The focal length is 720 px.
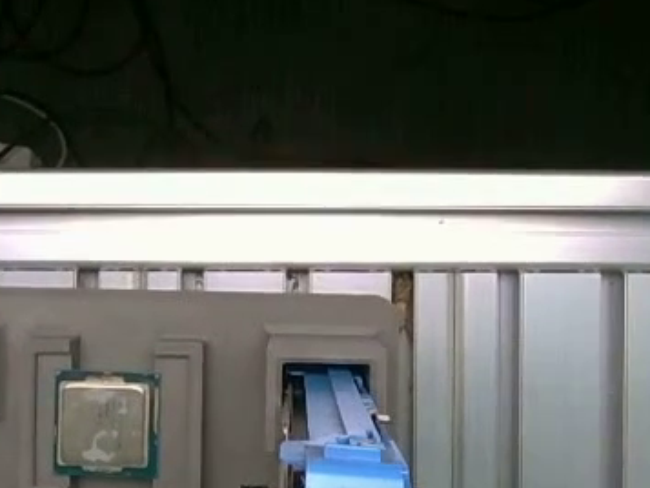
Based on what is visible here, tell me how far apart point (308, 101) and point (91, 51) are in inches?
13.73

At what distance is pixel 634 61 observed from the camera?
3.740 feet

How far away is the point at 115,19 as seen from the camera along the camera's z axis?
1.110m

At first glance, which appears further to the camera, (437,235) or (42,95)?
(42,95)

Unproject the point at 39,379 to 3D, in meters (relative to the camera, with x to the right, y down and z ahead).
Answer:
(-0.105, 0.050, 0.259)

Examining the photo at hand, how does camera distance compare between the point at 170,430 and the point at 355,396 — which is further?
the point at 170,430

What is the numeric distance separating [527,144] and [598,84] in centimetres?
14.7

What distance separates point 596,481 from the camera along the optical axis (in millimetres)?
282

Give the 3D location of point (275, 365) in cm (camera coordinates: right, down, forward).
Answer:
(-1.7, 4.1, 24.1)

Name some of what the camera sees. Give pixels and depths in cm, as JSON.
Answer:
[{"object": "grey fixture tray", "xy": [201, 314], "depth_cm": 26.8}, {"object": "disk", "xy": [341, 423], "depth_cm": 17.6}, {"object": "processor chip", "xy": [106, 423], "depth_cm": 25.5}]

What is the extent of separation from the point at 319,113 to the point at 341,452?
1.007 meters

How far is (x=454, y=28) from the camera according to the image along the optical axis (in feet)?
3.703

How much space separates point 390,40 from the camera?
1.124 meters

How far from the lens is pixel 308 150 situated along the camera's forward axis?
43.97 inches

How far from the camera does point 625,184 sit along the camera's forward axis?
0.919ft

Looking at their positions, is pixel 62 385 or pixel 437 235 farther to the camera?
pixel 437 235

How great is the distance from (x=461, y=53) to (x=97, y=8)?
57.4 cm

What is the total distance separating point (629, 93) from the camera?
1139 millimetres
